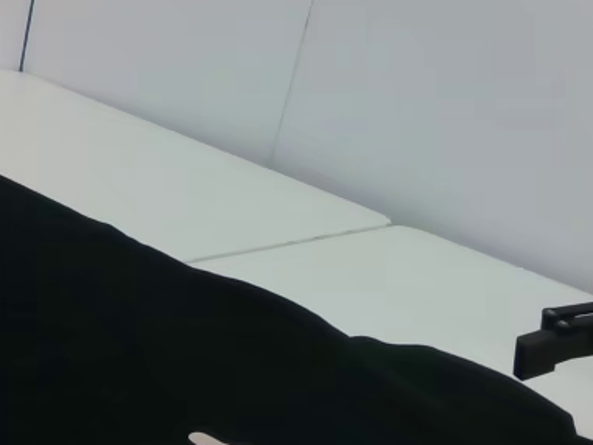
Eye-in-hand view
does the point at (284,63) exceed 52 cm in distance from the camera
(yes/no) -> yes
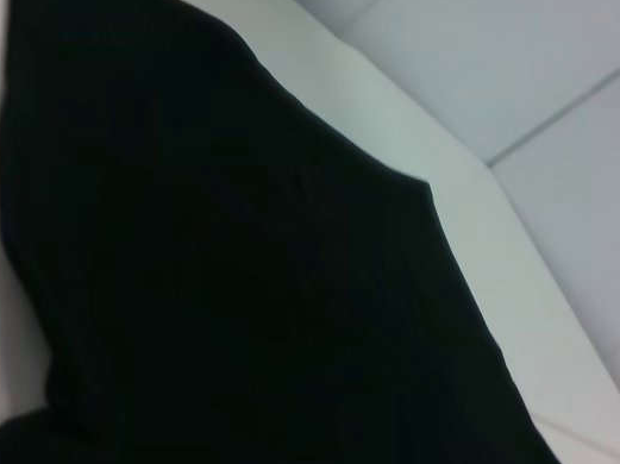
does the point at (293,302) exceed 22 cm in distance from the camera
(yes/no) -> yes
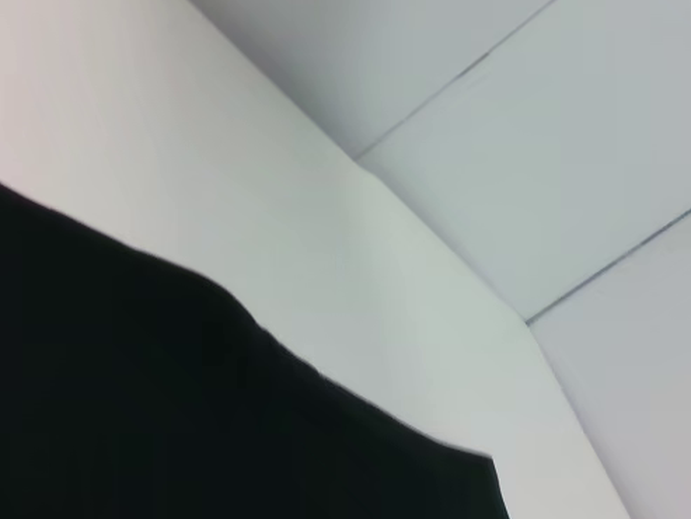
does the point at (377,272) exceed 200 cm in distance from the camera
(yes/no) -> no
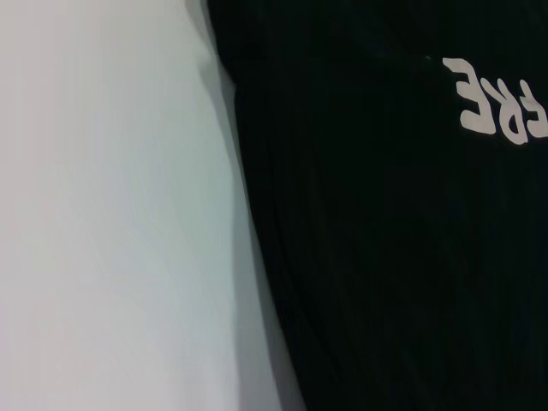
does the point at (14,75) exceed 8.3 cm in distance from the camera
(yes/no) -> yes
